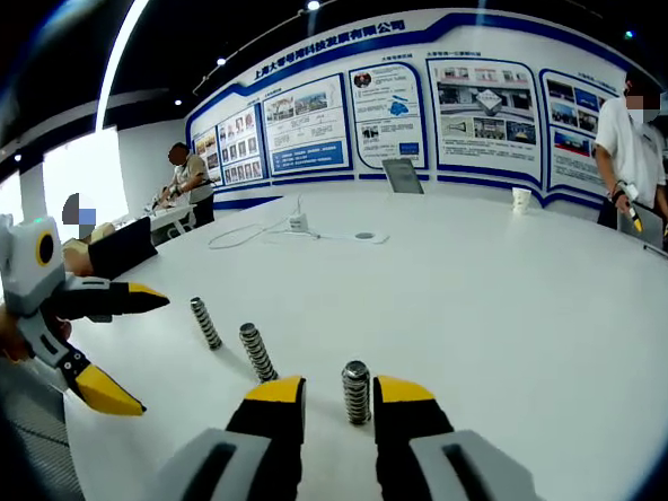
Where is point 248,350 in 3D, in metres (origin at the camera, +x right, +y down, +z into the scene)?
(-0.064, 0.074, 0.158)

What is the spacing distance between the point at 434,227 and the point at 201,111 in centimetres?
455.2

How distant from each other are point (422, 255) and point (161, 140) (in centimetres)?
511.4

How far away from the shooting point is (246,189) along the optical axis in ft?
10.940

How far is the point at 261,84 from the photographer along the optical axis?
8.015 feet

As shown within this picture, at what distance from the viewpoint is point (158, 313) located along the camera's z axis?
0.280 meters

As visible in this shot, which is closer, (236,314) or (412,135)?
(236,314)

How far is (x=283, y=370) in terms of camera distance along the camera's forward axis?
183mm

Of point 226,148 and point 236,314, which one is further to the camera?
point 226,148

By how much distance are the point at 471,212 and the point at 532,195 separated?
152.8 centimetres

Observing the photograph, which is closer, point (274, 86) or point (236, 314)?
point (236, 314)

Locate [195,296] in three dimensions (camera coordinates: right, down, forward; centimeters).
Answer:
(-21.7, 6.8, 32.1)

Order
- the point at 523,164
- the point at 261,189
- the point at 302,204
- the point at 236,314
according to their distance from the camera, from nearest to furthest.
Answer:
the point at 236,314 → the point at 302,204 → the point at 523,164 → the point at 261,189

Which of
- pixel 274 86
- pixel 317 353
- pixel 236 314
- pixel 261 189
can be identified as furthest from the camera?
pixel 261 189

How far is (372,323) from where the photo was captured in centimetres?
23.3

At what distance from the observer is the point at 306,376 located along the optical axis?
0.175m

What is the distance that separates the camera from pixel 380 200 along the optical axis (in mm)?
875

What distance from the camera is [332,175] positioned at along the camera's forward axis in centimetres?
247.5

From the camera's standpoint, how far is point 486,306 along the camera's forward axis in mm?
228

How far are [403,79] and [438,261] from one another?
6.849 ft

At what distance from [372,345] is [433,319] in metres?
0.073

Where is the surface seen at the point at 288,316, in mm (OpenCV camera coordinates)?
(-52, 74, 259)

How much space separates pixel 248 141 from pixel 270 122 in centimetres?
50.5
